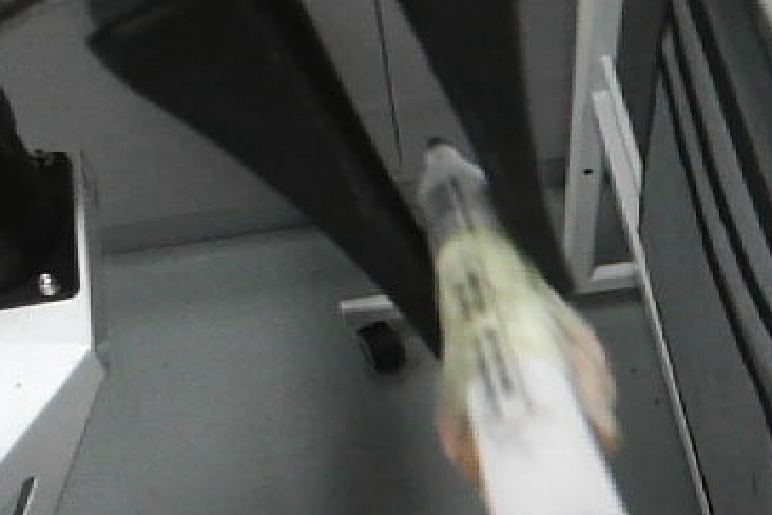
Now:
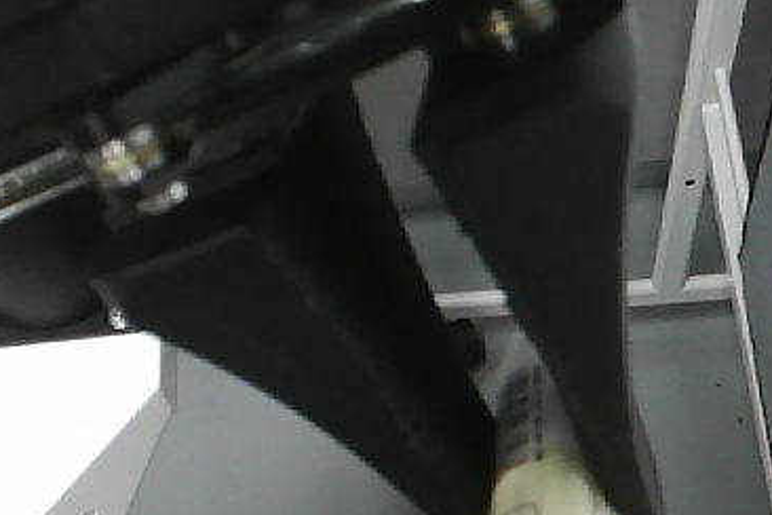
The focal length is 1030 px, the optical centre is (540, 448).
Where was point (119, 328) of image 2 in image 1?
[47, 294]
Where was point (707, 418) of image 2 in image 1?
[625, 404]
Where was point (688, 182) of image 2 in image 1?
[586, 171]
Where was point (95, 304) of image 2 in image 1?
[21, 276]
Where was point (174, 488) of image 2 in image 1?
[99, 512]
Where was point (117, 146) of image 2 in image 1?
out of view
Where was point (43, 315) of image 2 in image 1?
out of view
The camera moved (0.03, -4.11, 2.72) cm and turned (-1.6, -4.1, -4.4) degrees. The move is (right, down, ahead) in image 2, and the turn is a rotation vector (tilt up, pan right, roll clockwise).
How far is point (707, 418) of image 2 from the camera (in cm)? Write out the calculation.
In image 1: (625, 404)
Lens distortion: small
Corrected for the turn = (625, 404) rotated by (1.6, 4.1, 4.4) degrees = (704, 384)
Shift in y = 384 - 418 = -34 px
Pixels from centre = 384 - 448 = -64 px
Depth = (focal length * move down - pixels from centre * move ahead) / shift = (1030 * (-4.11) - (-64) * 2.72) / (-34) = (-4233.3 - (-174.08)) / (-34) = -4059.22 / (-34) = 119.4 cm
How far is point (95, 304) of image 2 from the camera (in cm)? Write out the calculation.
In image 1: (21, 276)
Lens distortion: small
Corrected for the turn = (21, 276) rotated by (1.6, 4.1, 4.4) degrees = (123, 217)
Shift in y = 217 - 304 = -87 px
Pixels from centre = 217 - 448 = -231 px
Depth = (focal length * move down - pixels from centre * move ahead) / shift = (1030 * (-4.11) - (-231) * 2.72) / (-87) = (-4233.3 - (-628.32)) / (-87) = -3604.98 / (-87) = 41.4 cm
